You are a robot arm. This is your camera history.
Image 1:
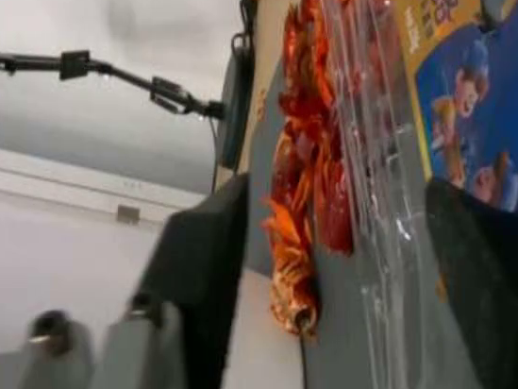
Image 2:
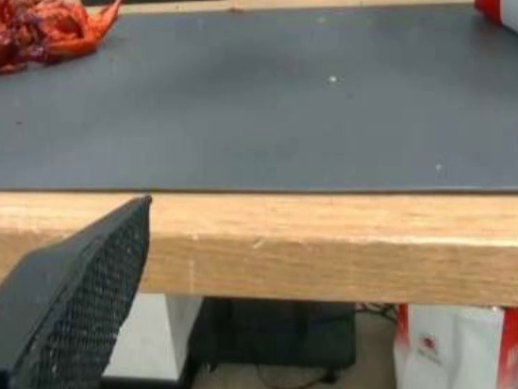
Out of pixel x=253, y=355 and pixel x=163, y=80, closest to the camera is pixel x=163, y=80.
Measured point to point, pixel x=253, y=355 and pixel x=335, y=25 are 32.6 inches apart.
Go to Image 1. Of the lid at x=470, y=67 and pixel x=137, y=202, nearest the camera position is the lid at x=470, y=67.
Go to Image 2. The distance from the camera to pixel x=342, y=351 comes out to 44.9 inches.
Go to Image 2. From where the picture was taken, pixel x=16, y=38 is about 15.5 inches away.
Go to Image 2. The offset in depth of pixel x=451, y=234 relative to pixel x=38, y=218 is -1.5 inches.
